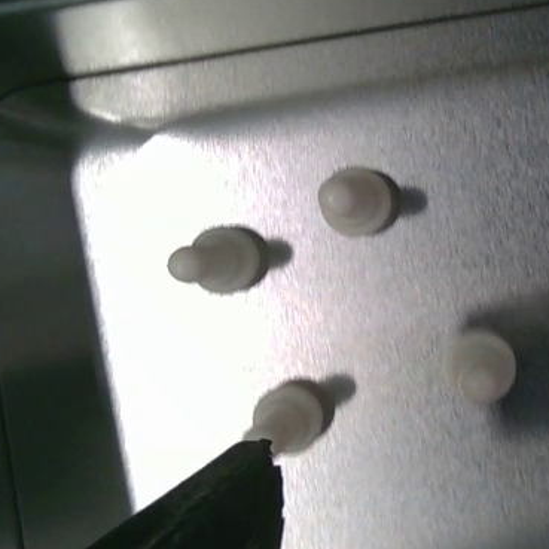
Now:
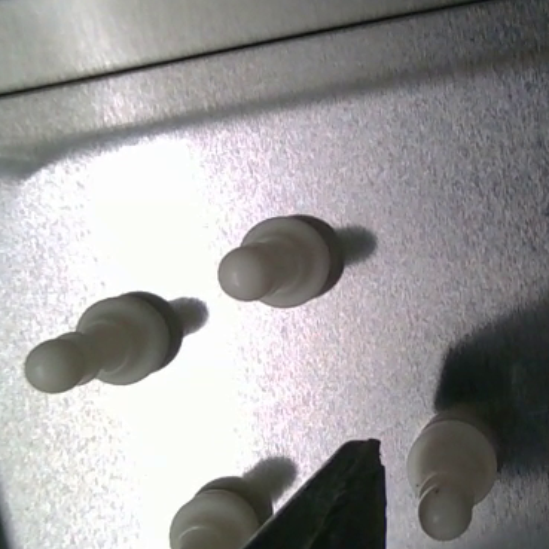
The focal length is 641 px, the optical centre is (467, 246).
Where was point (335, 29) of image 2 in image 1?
[400, 29]
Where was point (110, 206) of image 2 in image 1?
[218, 160]
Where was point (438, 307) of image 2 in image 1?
[473, 246]
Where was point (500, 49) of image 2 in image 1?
[527, 48]
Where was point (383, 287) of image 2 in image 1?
[431, 230]
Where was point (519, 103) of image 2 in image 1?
[541, 89]
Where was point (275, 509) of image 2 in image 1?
[338, 406]
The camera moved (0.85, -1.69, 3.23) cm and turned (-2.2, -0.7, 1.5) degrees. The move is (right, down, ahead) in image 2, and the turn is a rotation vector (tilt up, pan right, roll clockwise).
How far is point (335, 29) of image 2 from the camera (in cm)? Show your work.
Same point in image 1: (400, 29)
Lens distortion: small
Without the rotation = (400, 29) rotated by (2.2, 0.7, -1.5) degrees = (401, 3)
Parallax in x = 401 − 335 = 66 px
Pixels from centre = 401 − 467 = -66 px
Depth = (focal length × move right − pixels from centre × move ahead) / parallax = (641 × 0.85 − (-66) × 3.23) / 66 = (544.85 − (-213.18)) / 66 = 758.03 / 66 = 11.5 cm
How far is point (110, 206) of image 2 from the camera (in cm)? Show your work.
Same point in image 1: (218, 160)
Lens distortion: small
Without the rotation = (218, 160) rotated by (2.2, 0.7, -1.5) degrees = (223, 142)
Parallax in x = 223 − 110 = 113 px
Pixels from centre = 223 − 467 = -244 px
Depth = (focal length × move right − pixels from centre × move ahead) / parallax = (641 × 0.85 − (-244) × 3.23) / 113 = (544.85 − (-788.12)) / 113 = 1332.97 / 113 = 11.8 cm
